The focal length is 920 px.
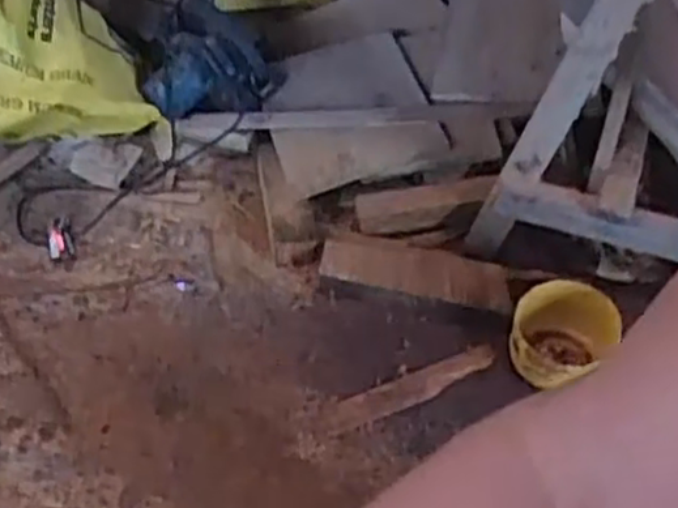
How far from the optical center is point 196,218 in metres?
1.67

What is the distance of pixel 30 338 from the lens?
147.4 cm

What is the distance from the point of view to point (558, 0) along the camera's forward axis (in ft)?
6.44

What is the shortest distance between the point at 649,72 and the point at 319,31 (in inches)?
25.66

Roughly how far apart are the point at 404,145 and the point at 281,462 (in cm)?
61.6

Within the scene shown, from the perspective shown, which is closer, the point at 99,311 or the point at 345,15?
the point at 99,311

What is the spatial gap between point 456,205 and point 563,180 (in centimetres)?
21.5

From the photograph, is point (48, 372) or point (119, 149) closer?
point (48, 372)

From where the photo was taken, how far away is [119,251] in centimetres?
161.8

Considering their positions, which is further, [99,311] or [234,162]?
[234,162]

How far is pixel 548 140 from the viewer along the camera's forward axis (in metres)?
1.42

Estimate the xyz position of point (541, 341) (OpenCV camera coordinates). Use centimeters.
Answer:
(32.4, 14.1, 149.4)

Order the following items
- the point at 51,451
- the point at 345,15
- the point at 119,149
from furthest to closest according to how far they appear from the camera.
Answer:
the point at 345,15 > the point at 119,149 > the point at 51,451

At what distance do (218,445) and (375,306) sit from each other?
363 millimetres

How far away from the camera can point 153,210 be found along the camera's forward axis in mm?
1684

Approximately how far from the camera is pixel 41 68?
154.1cm

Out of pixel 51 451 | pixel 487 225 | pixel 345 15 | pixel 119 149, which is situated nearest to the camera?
pixel 51 451

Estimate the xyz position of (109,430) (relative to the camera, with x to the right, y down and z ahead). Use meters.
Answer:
(-0.349, 0.267, 1.387)

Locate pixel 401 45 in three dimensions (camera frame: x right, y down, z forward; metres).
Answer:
(0.125, -0.420, 1.859)

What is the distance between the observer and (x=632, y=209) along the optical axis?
4.928ft

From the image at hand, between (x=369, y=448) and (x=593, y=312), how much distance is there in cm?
43.0

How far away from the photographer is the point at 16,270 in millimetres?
1585

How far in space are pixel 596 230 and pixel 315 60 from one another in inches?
25.21
